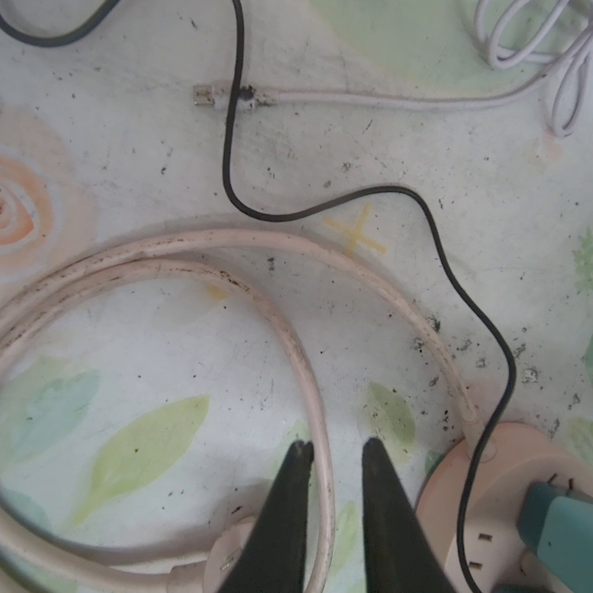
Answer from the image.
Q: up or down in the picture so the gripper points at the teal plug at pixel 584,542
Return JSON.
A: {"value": "down"}
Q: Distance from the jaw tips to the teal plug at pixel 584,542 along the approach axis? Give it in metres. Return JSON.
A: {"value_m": 0.019}
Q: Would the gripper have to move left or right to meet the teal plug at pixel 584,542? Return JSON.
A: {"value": "right"}
